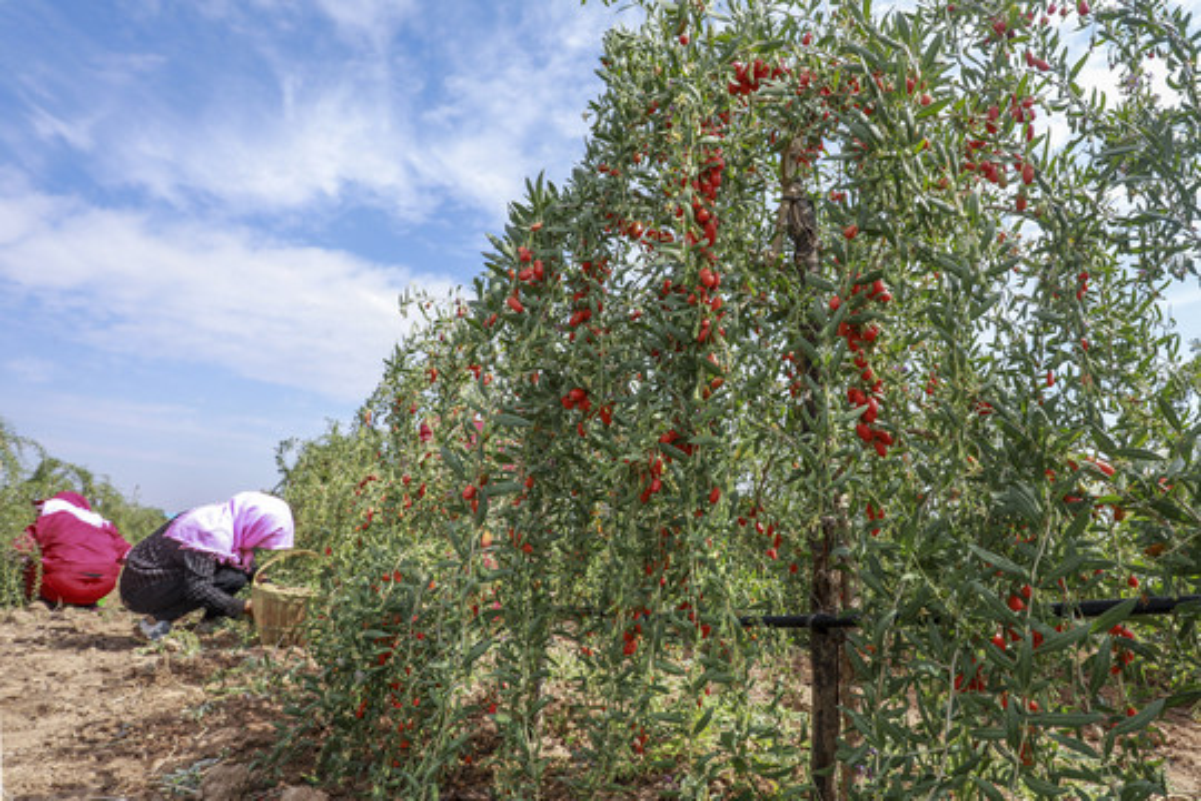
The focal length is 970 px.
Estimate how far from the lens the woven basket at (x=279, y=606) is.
4.53 metres.
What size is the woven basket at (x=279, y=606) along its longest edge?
0.43 metres.
